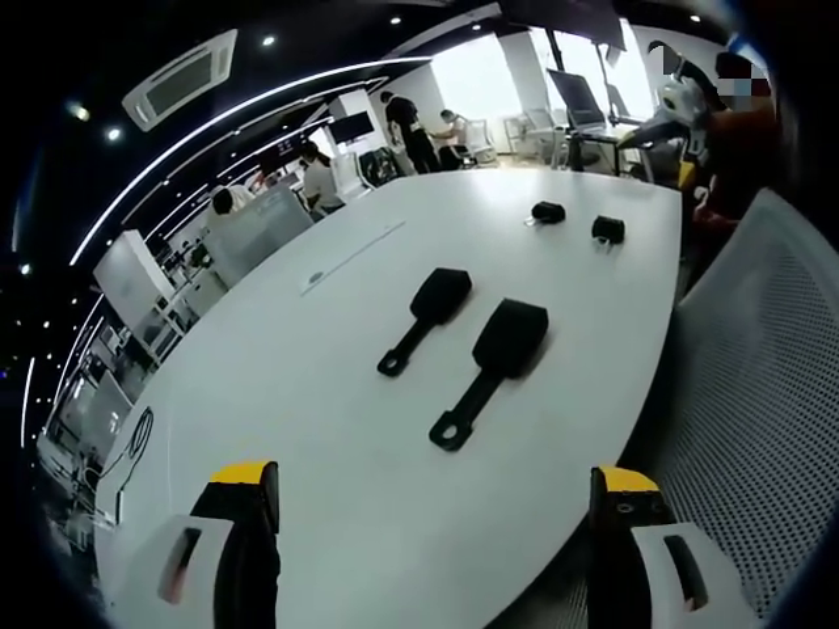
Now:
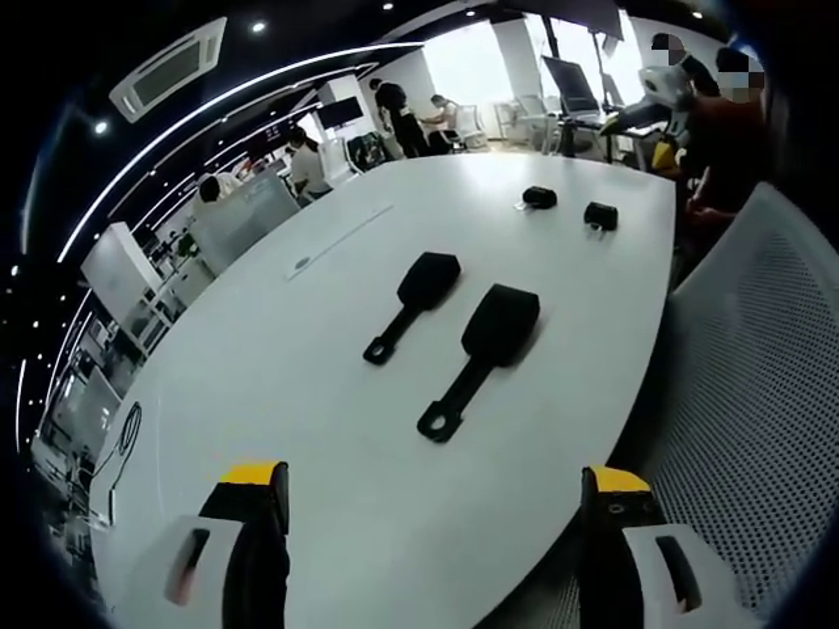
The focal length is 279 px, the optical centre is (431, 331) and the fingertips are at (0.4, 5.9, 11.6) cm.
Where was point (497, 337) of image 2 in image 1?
[506, 350]
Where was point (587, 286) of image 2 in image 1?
[595, 299]
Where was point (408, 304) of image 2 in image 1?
[421, 319]
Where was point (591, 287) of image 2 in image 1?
[599, 301]
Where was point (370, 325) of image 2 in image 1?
[382, 338]
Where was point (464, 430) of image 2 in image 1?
[475, 439]
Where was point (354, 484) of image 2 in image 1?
[364, 491]
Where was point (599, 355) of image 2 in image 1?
[606, 367]
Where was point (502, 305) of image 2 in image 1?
[512, 319]
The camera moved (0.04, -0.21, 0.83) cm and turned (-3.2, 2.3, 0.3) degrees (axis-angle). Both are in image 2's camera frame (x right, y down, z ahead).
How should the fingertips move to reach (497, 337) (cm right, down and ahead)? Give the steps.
In image 1: (506, 350)
Lens distortion: small
Without the rotation = (506, 350) rotated by (3.2, -2.3, -0.3) degrees = (494, 334)
Disparity in x = 494 - 497 = -3 px, too small to triangulate
Estimated depth ~ 23.1 cm
Right of the camera = (x - centre x) * depth / focal length = (497 - 431) * 23.1 / 279 = 5.5 cm
Down from the camera = (y - centre y) * depth / focal length = (337 - 331) * 23.1 / 279 = 0.5 cm
From the fingertips = (right, down, depth) - fingertips = (5.5, 0.5, 23.1) - (0.4, 5.9, 11.6) = (5.1, -5.4, 11.5) cm
If I closed now, would that point be between the fingertips? no
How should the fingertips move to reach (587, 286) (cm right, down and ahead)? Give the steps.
In image 1: (595, 299)
Lens distortion: too large to triangulate
Estimated depth ~ 27.3 cm
Right of the camera ~ 17.5 cm
Down from the camera ~ -5.1 cm
From the fingertips = (right, down, depth) - fingertips = (17.5, -5.1, 27.3) - (0.4, 5.9, 11.6) = (17.1, -11.0, 15.7) cm
If I closed now, would that point be between the fingertips? no
